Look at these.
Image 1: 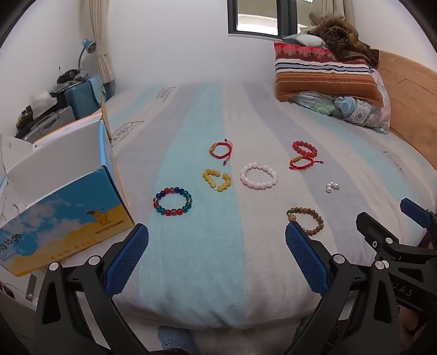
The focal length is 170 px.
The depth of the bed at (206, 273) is 19.0 centimeters.
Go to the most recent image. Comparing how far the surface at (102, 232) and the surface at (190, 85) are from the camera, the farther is the surface at (190, 85).
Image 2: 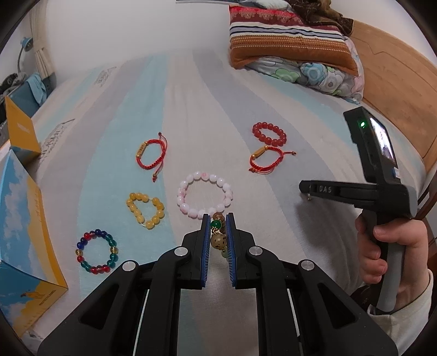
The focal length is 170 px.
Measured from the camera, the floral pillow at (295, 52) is 54.9 centimeters away.
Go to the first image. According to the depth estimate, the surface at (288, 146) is 43.0 centimeters from the camera.
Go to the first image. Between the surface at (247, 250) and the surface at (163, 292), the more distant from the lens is the surface at (247, 250).
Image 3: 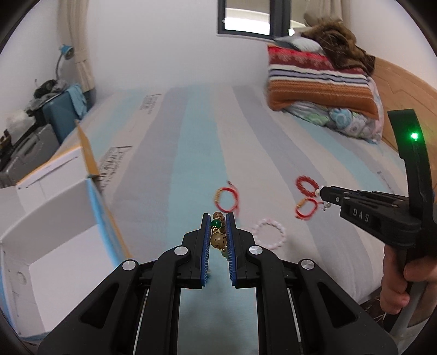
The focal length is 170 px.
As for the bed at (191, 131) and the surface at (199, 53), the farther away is the surface at (199, 53).
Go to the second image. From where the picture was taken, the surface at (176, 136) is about 30.6 centimeters away.
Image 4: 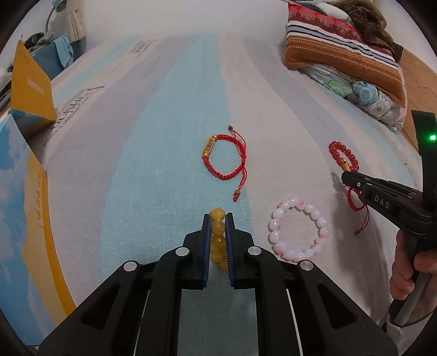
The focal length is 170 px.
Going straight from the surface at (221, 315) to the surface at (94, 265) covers 12.5 centimeters.
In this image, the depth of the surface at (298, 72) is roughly 60.8 centimeters.
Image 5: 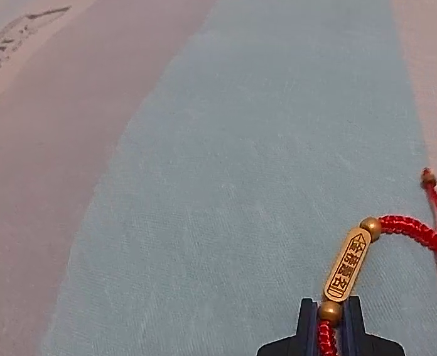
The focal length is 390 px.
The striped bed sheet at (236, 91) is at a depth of 20.7 centimeters.
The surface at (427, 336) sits 10.0 centimeters from the camera.
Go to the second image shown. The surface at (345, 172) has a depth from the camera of 27.5 centimeters.
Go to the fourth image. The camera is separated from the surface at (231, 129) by 23.8 centimeters.
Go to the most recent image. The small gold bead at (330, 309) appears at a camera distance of 11.0 centimeters.
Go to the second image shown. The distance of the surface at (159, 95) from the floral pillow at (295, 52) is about 64.2 centimeters.
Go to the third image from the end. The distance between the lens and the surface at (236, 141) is 58.8 centimeters.
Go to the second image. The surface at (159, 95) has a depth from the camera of 45.8 centimeters.
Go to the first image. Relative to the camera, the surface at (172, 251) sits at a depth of 21.3 centimeters.
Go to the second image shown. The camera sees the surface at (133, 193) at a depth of 21.0 centimeters.
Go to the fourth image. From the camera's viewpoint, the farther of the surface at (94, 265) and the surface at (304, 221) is the surface at (304, 221).
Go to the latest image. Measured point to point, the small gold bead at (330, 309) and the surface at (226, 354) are 3.6 centimeters apart.
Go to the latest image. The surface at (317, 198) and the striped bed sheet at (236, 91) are 8.7 centimeters apart.
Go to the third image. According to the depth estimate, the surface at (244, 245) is 8.5 centimeters from the camera.
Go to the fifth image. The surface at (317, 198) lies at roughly 14.6 centimeters from the camera.
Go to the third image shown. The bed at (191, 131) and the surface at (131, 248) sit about 49.1 centimeters from each other.
